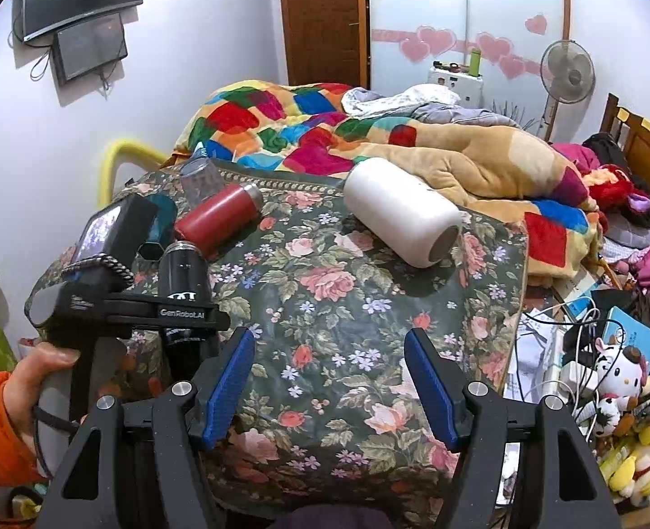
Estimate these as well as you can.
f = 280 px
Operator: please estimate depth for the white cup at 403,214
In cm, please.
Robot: 27.3 cm
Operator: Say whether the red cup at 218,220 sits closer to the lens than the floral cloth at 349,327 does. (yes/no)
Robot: no
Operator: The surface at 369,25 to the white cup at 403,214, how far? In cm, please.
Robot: 204.0 cm
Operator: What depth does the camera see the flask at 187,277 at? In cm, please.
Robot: 24.9 cm
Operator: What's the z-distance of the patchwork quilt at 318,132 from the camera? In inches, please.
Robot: 27.9 in
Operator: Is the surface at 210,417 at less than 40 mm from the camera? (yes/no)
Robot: no
